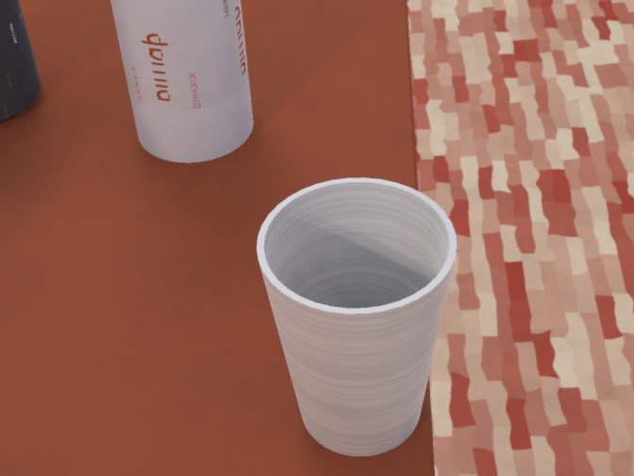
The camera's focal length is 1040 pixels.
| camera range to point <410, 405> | 47.0 cm |
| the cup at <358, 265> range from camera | 48.9 cm |
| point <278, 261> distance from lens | 45.7 cm |
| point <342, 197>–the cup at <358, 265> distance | 3.9 cm |
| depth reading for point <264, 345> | 54.0 cm |
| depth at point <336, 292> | 49.7 cm |
